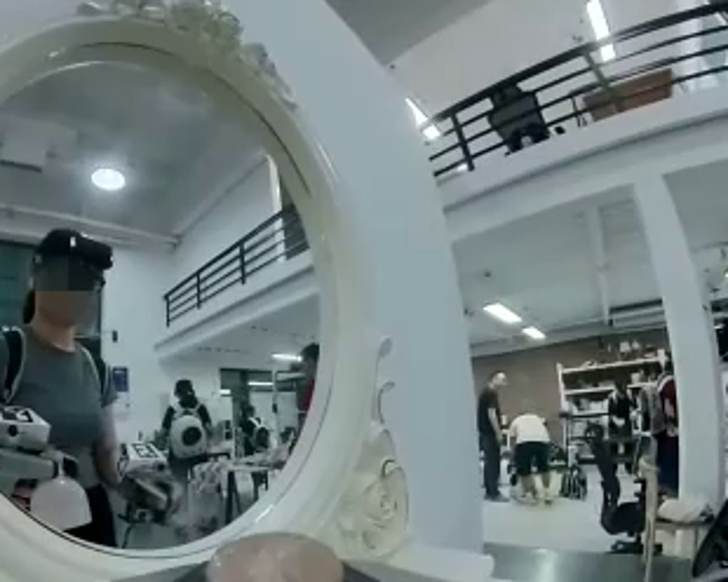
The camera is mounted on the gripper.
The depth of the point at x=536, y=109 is 310.0 centimeters.
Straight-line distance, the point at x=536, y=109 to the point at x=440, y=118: 85.3 centimeters.
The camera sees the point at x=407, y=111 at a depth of 116.8 centimeters.
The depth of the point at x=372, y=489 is 40.5 centimeters.
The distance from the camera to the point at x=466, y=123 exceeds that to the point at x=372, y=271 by 278.4 centimeters.
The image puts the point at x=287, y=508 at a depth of 30.9 centimeters.
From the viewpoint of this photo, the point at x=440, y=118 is 347.8 centimeters away.
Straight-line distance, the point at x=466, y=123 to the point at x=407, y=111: 251.8 centimeters.
